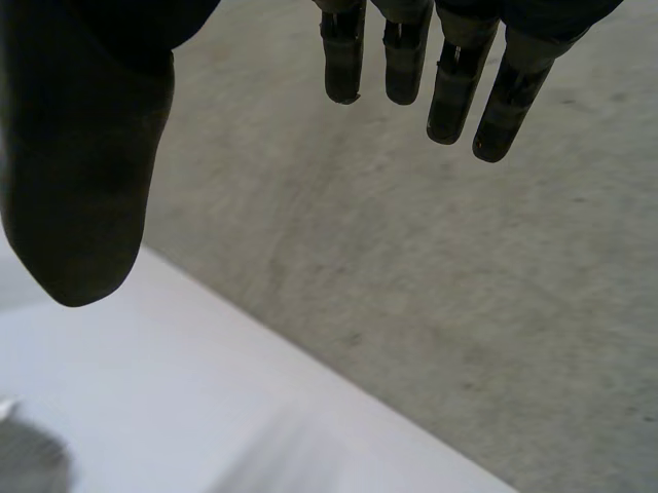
- For this image, determine the depth of point 235,40. (in inches)
= 29.0
- Distance of point 206,297 from the lens (inches)?
= 29.5
- camera to point 642,74 longer than camera to point 114,397? Answer yes or no.
= Yes
- Quick sanity check: point 333,301 more than 70in out from the camera? Answer yes or no.
= No
- Let me know the depth of point 609,169. (in inches)
= 23.0
- What's the straight distance from point 114,397 over to point 206,297 (inches)?
= 12.4
- Compute the norm of the vector from point 642,74 to point 235,40. (in inches)
= 25.5
- Find the distance between point 293,242 and the camera. (in inches)
= 28.8
